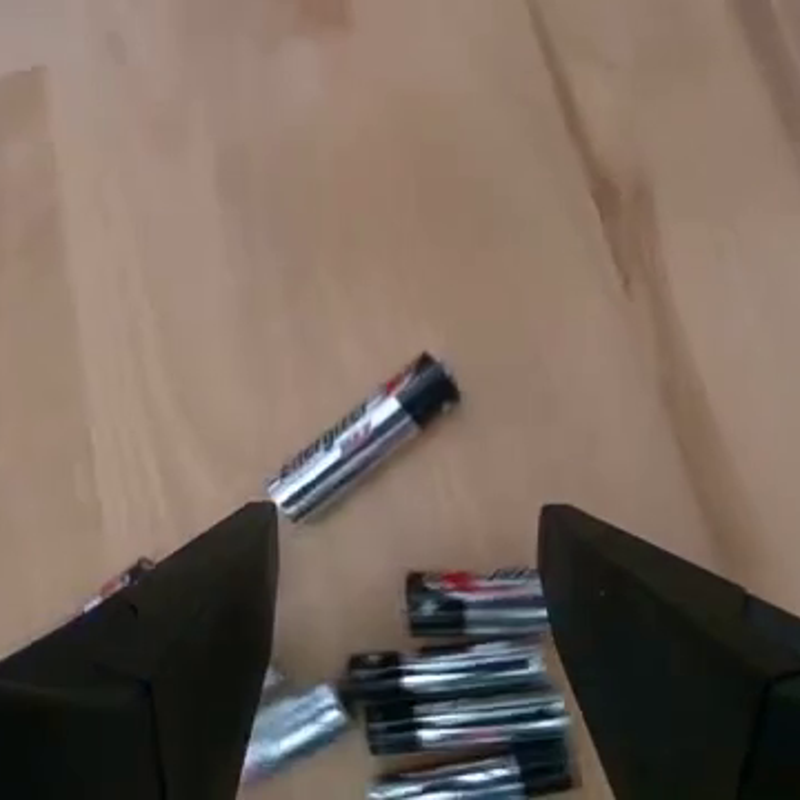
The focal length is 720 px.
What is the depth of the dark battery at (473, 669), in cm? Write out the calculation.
Real size ≈ 4.4 cm
Edges: (344, 681), (545, 663)
Size in the image = √((545 − 344)² + (681 − 663)²) = 202 px
Distance from the camera = focal length × real size / size in the image = 720 × 4.4 / 202 = 15.7 cm
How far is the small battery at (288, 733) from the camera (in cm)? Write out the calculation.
Real size ≈ 1.3 cm
Edges: (272, 701), (300, 756)
Size in the image = √((300 − 272)² + (756 − 701)²) = 62 px
Distance from the camera = focal length × real size / size in the image = 720 × 1.3 / 62 = 15.1 cm
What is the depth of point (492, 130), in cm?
18.7
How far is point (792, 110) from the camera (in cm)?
17.4
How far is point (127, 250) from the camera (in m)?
0.200
